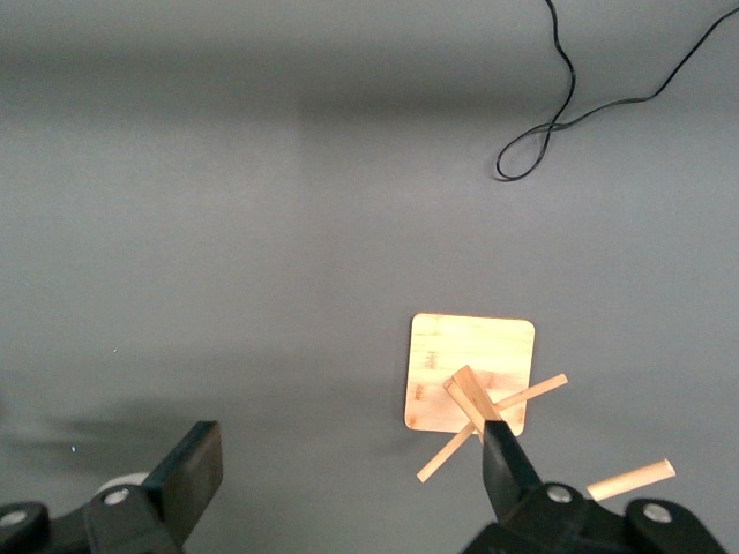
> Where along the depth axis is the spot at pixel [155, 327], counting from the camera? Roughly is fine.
about 612 mm
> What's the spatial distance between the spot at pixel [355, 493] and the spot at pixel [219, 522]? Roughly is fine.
about 202 mm
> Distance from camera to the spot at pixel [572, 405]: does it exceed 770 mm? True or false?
false
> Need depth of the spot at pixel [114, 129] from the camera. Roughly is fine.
about 583 mm
